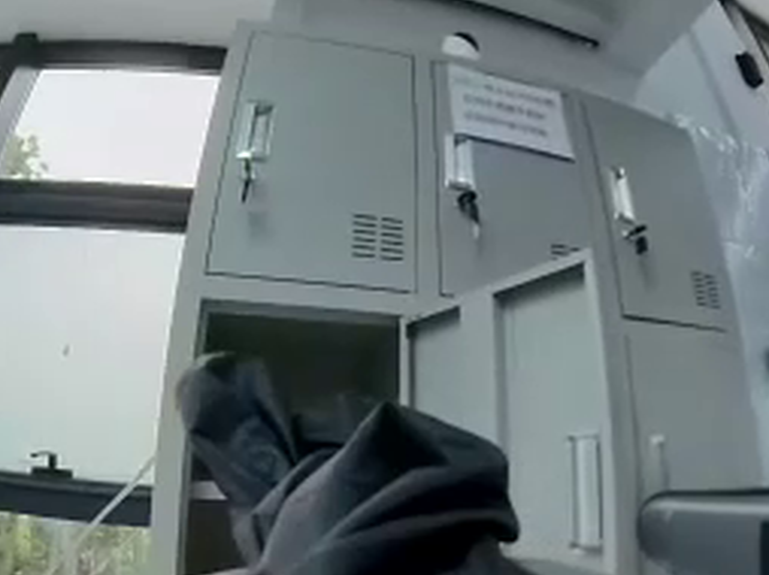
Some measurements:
Operator: How broad is the locker at pixel (319,174)?
Robot: approximately 25.0 centimeters
Operator: Give me the range from the camera to the locker at pixel (319,174).
Robot: approximately 57.6 centimeters
